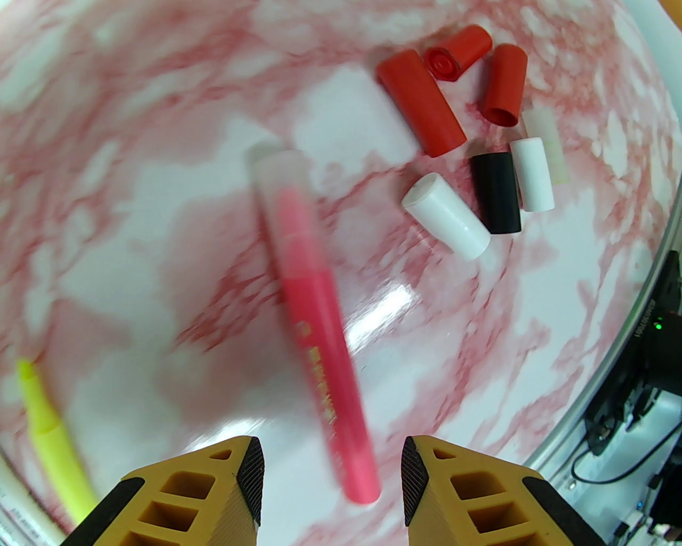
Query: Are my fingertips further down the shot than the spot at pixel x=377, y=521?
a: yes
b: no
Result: b
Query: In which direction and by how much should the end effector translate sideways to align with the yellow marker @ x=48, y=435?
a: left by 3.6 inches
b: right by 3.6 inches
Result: a
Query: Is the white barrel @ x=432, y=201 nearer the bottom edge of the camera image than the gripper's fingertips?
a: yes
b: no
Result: b
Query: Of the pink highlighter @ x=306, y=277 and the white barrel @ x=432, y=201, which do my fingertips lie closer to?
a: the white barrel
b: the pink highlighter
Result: b
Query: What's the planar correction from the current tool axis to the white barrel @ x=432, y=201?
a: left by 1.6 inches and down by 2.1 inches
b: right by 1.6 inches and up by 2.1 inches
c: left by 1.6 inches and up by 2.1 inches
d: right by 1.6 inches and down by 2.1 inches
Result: b
